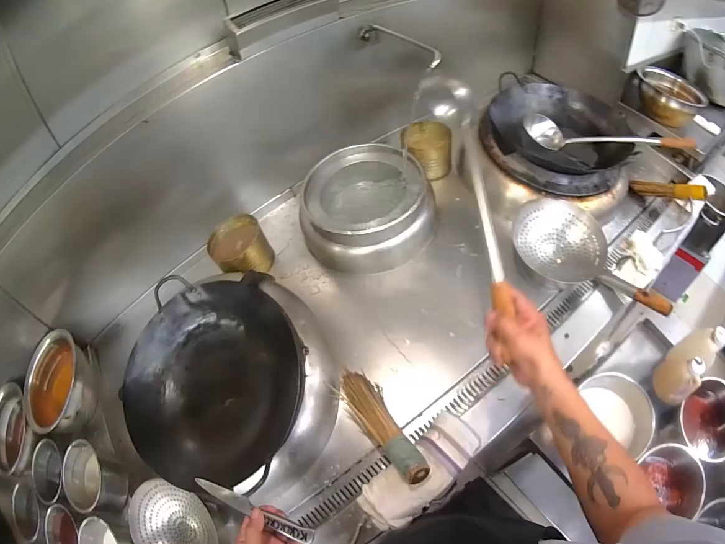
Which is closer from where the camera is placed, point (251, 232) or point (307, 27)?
point (307, 27)

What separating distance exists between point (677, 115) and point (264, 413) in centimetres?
162.8

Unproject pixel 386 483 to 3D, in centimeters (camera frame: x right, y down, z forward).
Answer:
(3.0, 38.5, 62.8)

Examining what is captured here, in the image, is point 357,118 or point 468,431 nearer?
point 468,431

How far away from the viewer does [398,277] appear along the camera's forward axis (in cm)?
98.1

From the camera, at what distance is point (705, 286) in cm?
144.2

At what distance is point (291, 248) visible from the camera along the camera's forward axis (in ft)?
3.576

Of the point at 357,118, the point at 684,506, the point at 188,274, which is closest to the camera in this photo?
the point at 684,506

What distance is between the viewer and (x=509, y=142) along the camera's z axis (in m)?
0.993

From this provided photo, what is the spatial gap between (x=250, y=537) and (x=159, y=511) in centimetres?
52.7

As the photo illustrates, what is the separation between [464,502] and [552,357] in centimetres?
117.8

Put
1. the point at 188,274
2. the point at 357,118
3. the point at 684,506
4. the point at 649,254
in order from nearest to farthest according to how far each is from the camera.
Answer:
the point at 684,506, the point at 649,254, the point at 188,274, the point at 357,118

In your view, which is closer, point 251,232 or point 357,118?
point 251,232

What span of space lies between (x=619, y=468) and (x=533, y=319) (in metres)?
0.226

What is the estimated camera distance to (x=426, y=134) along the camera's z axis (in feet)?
3.807

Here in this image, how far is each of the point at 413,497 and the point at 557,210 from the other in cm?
76.3

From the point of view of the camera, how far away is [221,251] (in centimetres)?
98.0

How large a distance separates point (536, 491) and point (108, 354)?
148.4 centimetres

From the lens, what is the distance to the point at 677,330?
1.358m

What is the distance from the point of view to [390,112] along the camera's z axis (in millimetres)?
1315

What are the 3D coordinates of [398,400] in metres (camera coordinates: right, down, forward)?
(0.071, 0.277, 0.794)

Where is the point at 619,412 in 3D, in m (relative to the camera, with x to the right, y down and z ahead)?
(0.485, 0.271, 0.579)

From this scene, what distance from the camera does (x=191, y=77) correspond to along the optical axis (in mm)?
843
